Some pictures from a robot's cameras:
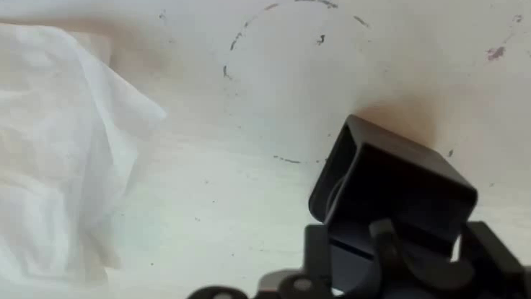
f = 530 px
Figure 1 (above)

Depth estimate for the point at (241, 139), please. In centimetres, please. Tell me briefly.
Close to 24.8 cm.

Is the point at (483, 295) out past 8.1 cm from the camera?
yes

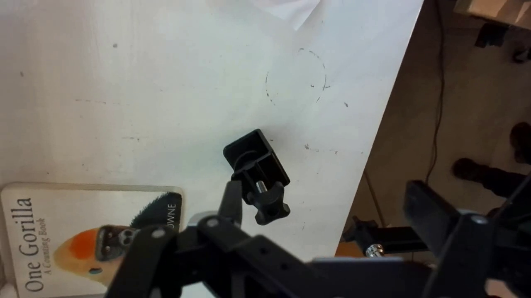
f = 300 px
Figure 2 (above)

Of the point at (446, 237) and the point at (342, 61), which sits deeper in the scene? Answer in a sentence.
The more distant is the point at (342, 61).

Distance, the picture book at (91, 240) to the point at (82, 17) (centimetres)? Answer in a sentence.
I'd say 25.2 cm.

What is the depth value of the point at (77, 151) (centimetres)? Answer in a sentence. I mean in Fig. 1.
That's 22.3 cm.

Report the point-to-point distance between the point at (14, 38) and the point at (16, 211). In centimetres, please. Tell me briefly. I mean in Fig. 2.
Approximately 18.1 cm.

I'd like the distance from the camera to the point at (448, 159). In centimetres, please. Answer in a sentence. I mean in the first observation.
I'd say 24.7 cm.

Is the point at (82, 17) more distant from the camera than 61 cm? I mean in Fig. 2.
no

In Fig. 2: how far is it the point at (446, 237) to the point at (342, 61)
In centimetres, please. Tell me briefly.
Around 27.0 cm.

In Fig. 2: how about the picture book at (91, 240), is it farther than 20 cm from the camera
yes

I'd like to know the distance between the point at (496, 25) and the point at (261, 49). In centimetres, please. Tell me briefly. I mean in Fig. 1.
Just about 10.4 cm.

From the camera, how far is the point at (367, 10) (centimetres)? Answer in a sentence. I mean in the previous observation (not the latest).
It's roughly 23.2 cm from the lens.

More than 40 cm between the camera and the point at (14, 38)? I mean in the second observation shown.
no

